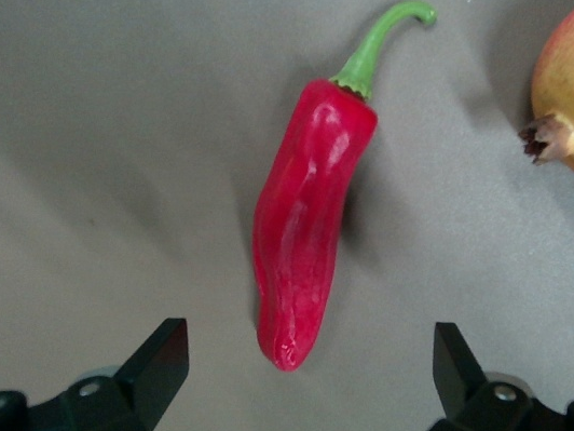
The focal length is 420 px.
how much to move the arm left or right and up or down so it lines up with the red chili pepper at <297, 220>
0.2 inches to the left and 2.0 inches up.
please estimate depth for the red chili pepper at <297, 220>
6.2 inches.
